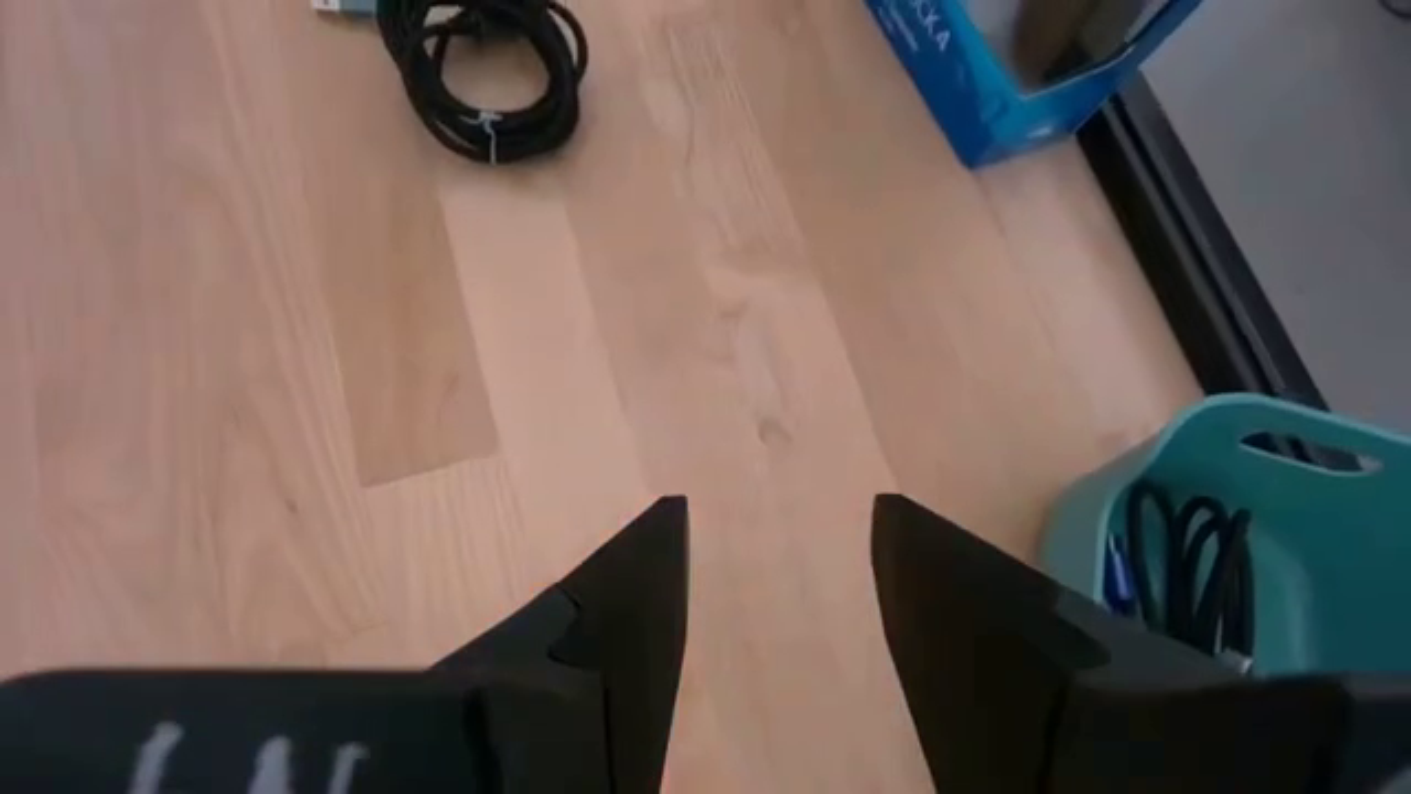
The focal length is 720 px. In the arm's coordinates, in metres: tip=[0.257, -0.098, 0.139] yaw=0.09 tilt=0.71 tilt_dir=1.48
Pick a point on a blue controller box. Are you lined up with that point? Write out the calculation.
Blue controller box: pixel (1002, 117)
Spot straight below the gripper: (669, 596)
Gap right in the picture ≈ 0.134 m
Gap up in the picture ≈ 0.196 m
Picture right, in the arm's axes = (cos(yaw), sin(yaw)) = (cos(0.09), sin(0.09)) = (0.996, 0.090)
Picture up, in the arm's axes = (-sin(yaw), cos(yaw)) = (-0.090, 0.996)
Move = gap right × picture right + gap up × picture up = 0.134 × (0.996, 0.090) + 0.196 × (-0.090, 0.996) = (0.116, 0.207) m
Goal = tip + move = (0.257, -0.098) + (0.116, 0.207) = (0.373, 0.109) m
Length of the move = √(0.116² + 0.207²) = 0.237 m
Lined up (within 0.02 m)? 0.237 ≥ 0.02, so no
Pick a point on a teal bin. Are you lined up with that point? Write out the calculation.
Teal bin: pixel (1330, 530)
Spot straight below the gripper: (669, 596)
Gap right in the picture ≈ 0.249 m
Gap up in the picture ≈ 0.025 m
Picture right, in the arm's axes = (cos(yaw), sin(yaw)) = (cos(0.09), sin(0.09)) = (0.996, 0.090)
Picture up, in the arm's axes = (-sin(yaw), cos(yaw)) = (-0.090, 0.996)
Move = gap right × picture right + gap up × picture up = 0.249 × (0.996, 0.090) + 0.025 × (-0.090, 0.996) = (0.246, 0.047) m
Goal = tip + move = (0.257, -0.098) + (0.246, 0.047) = (0.503, -0.051) m
Length of the move = √(0.246² + 0.047²) = 0.250 m
Lined up (within 0.02 m)? 0.250 ≥ 0.02, so no
